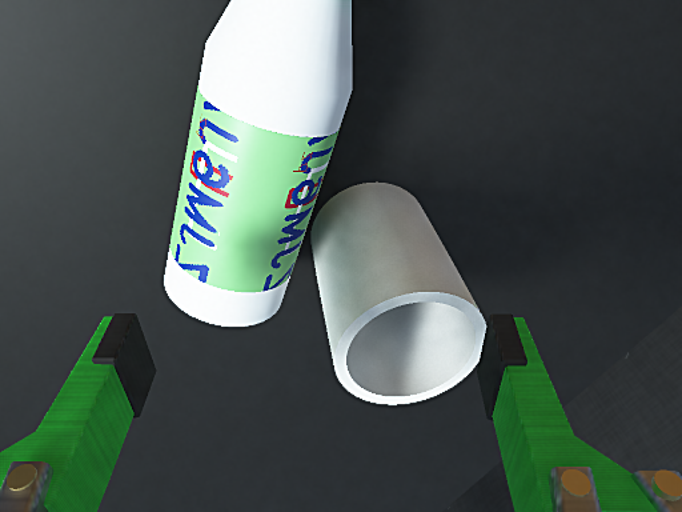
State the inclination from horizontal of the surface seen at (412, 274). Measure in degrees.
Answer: 90
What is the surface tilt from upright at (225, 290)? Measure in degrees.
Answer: 83
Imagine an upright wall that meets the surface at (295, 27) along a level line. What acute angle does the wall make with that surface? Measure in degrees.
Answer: 70
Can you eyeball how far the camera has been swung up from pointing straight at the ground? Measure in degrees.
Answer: 37
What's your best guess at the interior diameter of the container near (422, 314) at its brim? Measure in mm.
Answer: 41
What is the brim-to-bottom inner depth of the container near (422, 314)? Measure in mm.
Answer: 62
